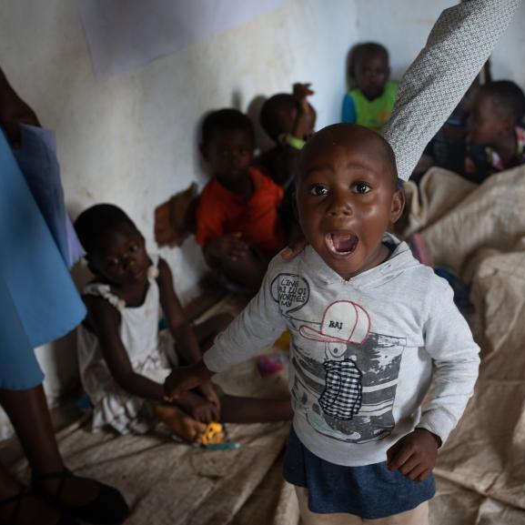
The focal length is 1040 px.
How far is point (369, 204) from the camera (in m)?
1.49
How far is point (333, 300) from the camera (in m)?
1.55
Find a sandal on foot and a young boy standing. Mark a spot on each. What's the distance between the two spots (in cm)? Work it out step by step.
Sandal on foot: at (91, 510), depth ≈ 200.3 cm
Young boy standing: at (356, 342), depth ≈ 155.6 cm
Difference across the image ≈ 61.8 cm
Depth difference = 200.3 - 155.6 = 44.7 cm
Distance = sqrt(difference across the image^2 + depth difference^2) = sqrt(61.8^2 + 44.7^2) = 76.3 cm
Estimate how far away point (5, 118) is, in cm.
184.3
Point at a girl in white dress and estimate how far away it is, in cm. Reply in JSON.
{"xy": [140, 340], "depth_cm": 226.6}
